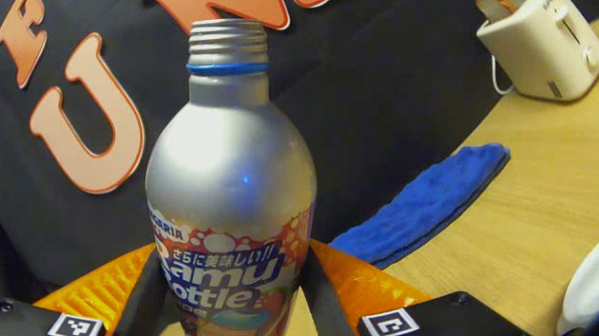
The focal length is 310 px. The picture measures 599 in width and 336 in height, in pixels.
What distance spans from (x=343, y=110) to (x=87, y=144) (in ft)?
1.477

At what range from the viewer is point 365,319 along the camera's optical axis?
0.087m

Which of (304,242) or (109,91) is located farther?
(109,91)

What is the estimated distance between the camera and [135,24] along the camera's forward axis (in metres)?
0.408

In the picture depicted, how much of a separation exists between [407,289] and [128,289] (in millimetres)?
106

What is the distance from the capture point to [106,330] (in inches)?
2.72

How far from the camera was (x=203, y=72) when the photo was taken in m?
0.087

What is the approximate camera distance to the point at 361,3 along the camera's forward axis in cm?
41.8

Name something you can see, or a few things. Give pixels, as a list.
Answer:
- water bottle [231, 195]

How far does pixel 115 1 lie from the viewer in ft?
1.344

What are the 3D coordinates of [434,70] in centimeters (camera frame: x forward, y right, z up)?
(46.4, 24.2, 17.2)

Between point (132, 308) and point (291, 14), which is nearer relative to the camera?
point (132, 308)

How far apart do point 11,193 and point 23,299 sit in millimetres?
309

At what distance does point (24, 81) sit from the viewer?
0.478m

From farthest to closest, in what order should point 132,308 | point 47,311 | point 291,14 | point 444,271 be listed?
point 291,14 > point 444,271 > point 132,308 > point 47,311

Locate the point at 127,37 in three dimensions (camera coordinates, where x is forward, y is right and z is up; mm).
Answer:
(413, -289, 250)

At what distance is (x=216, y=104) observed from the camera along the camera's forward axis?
0.091m
